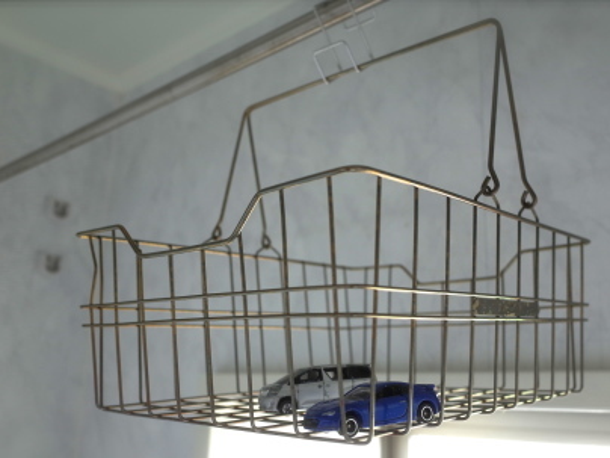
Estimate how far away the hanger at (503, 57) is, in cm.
39.1
